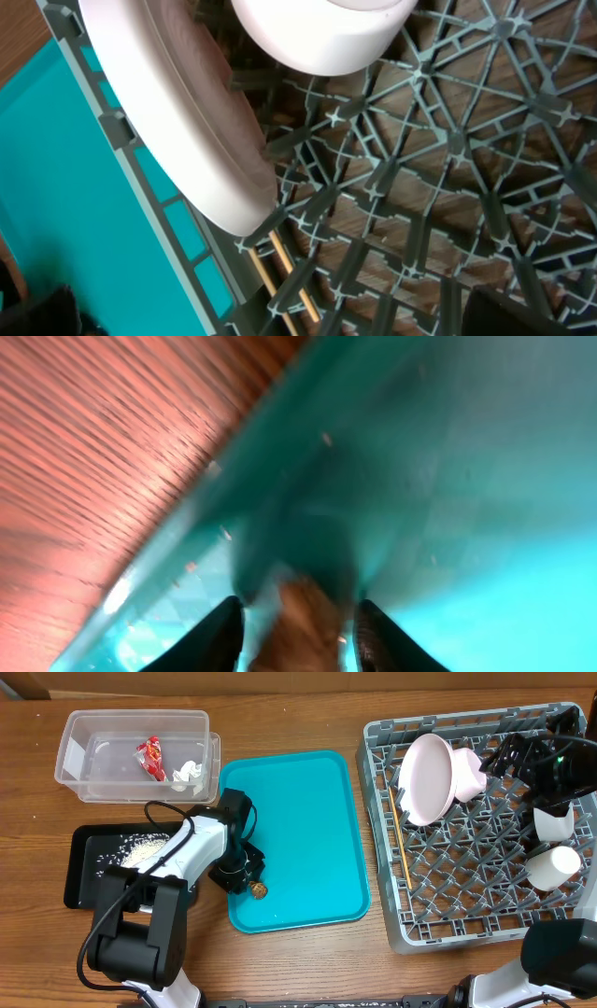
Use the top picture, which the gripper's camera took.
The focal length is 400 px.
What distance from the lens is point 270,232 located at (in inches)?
13.77

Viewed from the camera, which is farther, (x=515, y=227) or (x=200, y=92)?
(x=515, y=227)

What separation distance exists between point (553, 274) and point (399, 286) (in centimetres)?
11.2

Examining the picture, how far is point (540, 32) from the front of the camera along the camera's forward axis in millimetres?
270

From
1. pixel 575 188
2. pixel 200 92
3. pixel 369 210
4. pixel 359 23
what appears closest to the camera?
pixel 200 92

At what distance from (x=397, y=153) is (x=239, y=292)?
176 millimetres

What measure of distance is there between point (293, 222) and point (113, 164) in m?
0.216

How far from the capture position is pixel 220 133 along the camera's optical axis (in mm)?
185

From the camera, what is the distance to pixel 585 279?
0.947ft

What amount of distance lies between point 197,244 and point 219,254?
0.083 meters

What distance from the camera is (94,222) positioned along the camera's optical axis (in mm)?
465

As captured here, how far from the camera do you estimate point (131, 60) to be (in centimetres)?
15.5

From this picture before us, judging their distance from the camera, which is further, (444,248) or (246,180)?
(444,248)

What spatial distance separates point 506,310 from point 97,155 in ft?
1.469

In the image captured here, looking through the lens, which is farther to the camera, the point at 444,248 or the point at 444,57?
the point at 444,248

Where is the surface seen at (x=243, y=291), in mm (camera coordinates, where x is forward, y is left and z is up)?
(348, 48, -107)

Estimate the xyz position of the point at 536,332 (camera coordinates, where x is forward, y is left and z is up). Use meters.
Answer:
(0.074, -0.041, -0.029)

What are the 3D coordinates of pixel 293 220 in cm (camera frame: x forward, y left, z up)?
(37.0, 0.6, -4.7)

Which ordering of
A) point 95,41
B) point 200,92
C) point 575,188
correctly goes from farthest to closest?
point 575,188 → point 200,92 → point 95,41

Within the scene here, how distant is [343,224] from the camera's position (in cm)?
35.4

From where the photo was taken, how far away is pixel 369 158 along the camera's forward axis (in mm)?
323

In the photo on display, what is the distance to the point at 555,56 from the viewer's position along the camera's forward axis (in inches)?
10.63

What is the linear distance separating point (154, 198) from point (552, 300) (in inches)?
12.07
